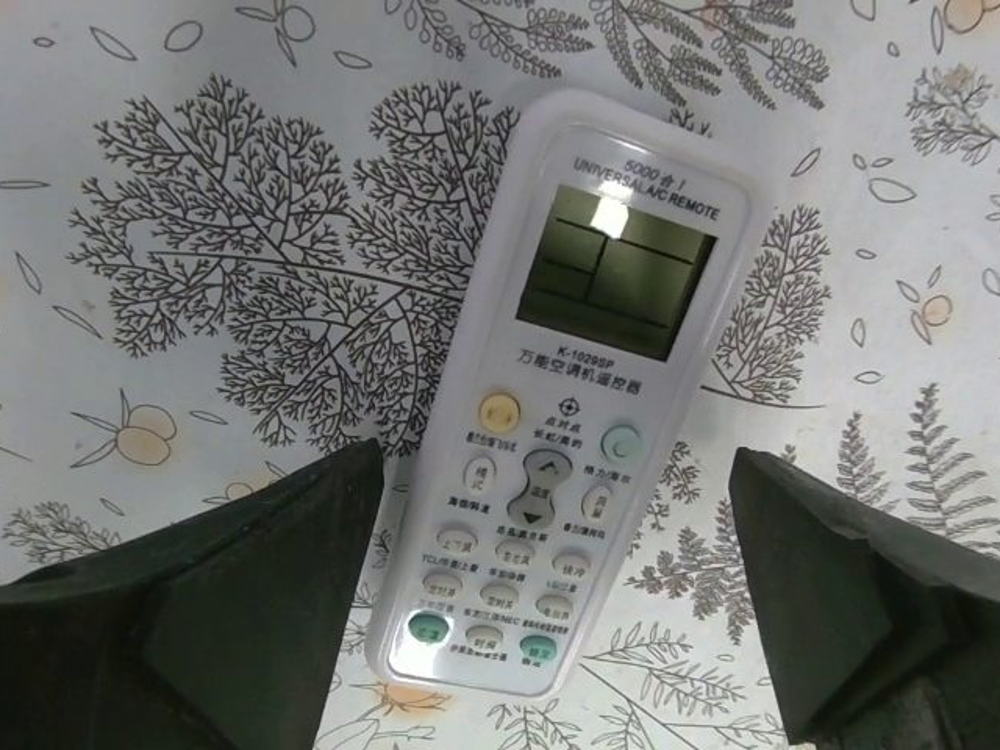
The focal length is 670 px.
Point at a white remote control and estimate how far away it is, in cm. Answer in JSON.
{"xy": [628, 217], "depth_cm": 11.8}
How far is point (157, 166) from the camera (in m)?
0.125
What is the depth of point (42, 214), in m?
0.126
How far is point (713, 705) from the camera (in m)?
0.194
